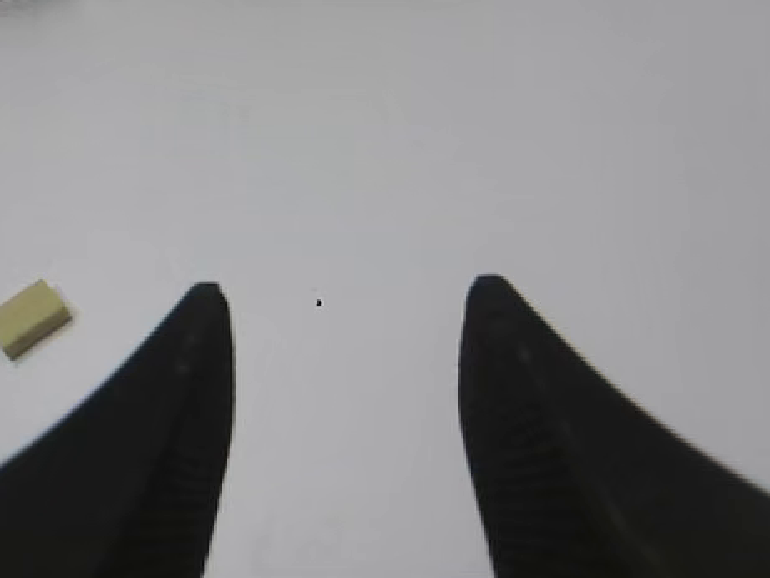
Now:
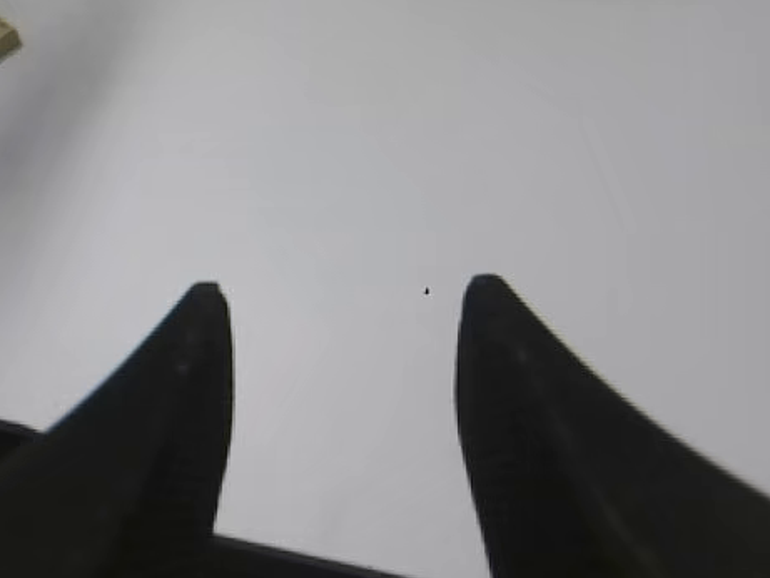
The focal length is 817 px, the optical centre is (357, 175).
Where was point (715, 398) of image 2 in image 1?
[596, 349]
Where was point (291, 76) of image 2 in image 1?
[147, 124]
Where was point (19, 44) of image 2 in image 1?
out of view
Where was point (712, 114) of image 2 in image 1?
[551, 86]
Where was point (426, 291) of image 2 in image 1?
[318, 302]
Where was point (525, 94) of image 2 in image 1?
[377, 99]
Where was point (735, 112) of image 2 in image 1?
[572, 81]
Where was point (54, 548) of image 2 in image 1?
on the gripper
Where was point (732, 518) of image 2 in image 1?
on the gripper
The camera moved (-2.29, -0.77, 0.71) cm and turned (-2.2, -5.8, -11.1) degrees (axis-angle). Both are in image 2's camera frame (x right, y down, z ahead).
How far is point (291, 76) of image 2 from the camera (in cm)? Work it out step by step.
In image 1: (147, 124)
Lens distortion: small
Without the rotation = (147, 124) rotated by (2.2, 5.8, 11.1) degrees = (248, 63)
Shift in x = 248 - 291 = -43 px
Pixels from centre = 248 - 357 = -109 px
Depth = (focal length * move right - pixels from centre * move ahead) / shift = (817 * (-2.29) - (-109) * 0.71) / (-43) = (-1870.93 - (-77.39)) / (-43) = -1793.54 / (-43) = 41.7 cm
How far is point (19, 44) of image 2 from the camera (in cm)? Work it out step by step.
In image 1: out of view, so can't triangulate
Depth by eye ≈ 43.4 cm
